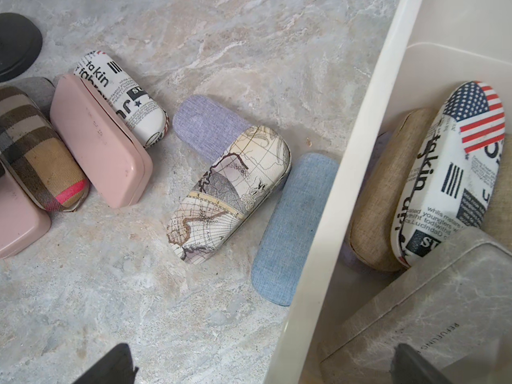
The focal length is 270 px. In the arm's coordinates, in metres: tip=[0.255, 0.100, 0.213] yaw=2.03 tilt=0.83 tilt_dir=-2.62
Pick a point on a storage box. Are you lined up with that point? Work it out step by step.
Storage box: at (343, 179)
Where the gripper would land, going straight down: (271, 326)
Offset right in the picture ≈ 0.042 m
Offset up in the picture ≈ 0.073 m
Picture right, in the arm's axes = (cos(yaw), sin(yaw)) = (cos(2.03), sin(2.03)) = (-0.443, 0.896)
Picture up, in the arm's axes = (-sin(yaw), cos(yaw)) = (-0.896, -0.443)
Move = offset right × picture right + offset up × picture up = 0.042 × (-0.443, 0.896) + 0.073 × (-0.896, -0.443) = (-0.084, 0.005) m
Target = tip + move = (0.255, 0.100) + (-0.084, 0.005) = (0.171, 0.105) m
Length of the move = √((-0.084)² + 0.005²) = 0.084 m
Lined up (within 0.02 m)? 0.084 ≥ 0.02, so no
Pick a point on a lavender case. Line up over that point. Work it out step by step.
Lavender case: at (206, 121)
Where the gripper would land, going straight down: (271, 326)
Offset right in the picture ≈ -0.075 m
Offset up in the picture ≈ 0.210 m
Picture right, in the arm's axes = (cos(yaw), sin(yaw)) = (cos(2.03), sin(2.03)) = (-0.443, 0.896)
Picture up, in the arm's axes = (-sin(yaw), cos(yaw)) = (-0.896, -0.443)
Move = offset right × picture right + offset up × picture up = -0.075 × (-0.443, 0.896) + 0.210 × (-0.896, -0.443) = (-0.155, -0.160) m
Target = tip + move = (0.255, 0.100) + (-0.155, -0.160) = (0.100, -0.060) m
Length of the move = √((-0.155)² + (-0.160)²) = 0.223 m
Lined up to begin with (within 0.02 m)? 0.223 ≥ 0.02, so no
